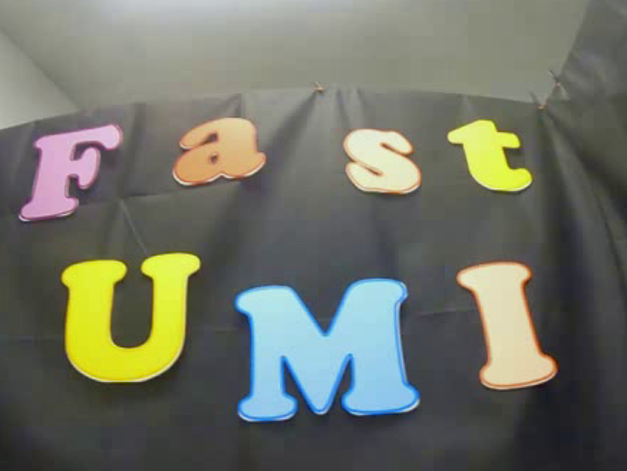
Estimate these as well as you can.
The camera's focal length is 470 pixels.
Q: Camera-wise, the spot at <599, 417> or the spot at <248, 220>, which is closer?
A: the spot at <599, 417>
Q: Give me the direct distance from the spot at <599, 417> to the spot at <68, 333>. (in millimeters)
A: about 1112 mm
Q: closer to camera: the spot at <281, 91> or the spot at <435, 353>?
A: the spot at <435, 353>
Q: Between the spot at <441, 200> and the spot at <276, 418>, what's closest to the camera?
A: the spot at <276, 418>
Q: For this image, is the spot at <68, 333> less than 620 mm away from the camera?
A: no
Q: Please determine how far apart the spot at <281, 91> and the spot at <435, 353> are. (in millimeters)
A: about 927 mm
